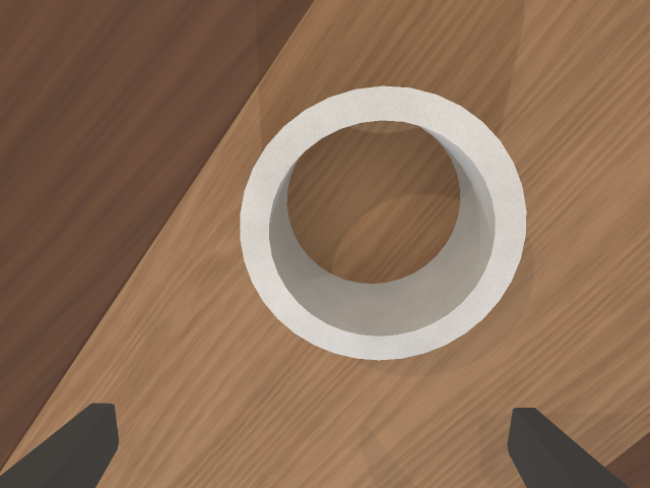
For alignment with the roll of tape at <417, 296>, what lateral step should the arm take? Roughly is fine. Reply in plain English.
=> Lining my fingers up with the roll of tape at <417, 296> takes a sideways move of 4 centimetres to the right.
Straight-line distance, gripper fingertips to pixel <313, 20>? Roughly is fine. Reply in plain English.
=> Pixel <313, 20> sits 15 centimetres from the gripper's fingertips.
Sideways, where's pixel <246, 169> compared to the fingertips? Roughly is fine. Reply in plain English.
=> The horizontal offset in the image from the tool tip to pixel <246, 169> is 3 centimetres to the left.
